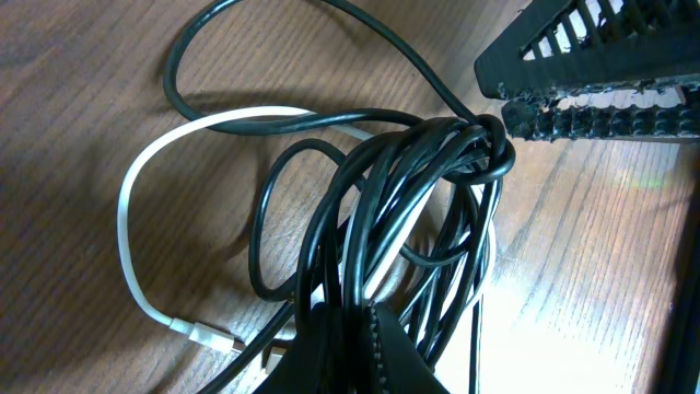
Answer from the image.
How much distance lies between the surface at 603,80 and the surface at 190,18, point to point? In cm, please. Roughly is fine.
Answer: Best guess: 16cm.
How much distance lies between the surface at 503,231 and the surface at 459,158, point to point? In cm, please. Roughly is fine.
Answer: Best guess: 12cm.
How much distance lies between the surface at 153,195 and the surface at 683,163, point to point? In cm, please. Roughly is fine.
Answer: Best guess: 37cm.
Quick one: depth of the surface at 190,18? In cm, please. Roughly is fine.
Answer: It's 15cm away.
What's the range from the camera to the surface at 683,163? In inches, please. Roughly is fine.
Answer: Roughly 11in from the viewpoint.
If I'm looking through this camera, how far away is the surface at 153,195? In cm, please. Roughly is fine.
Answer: Around 14cm.
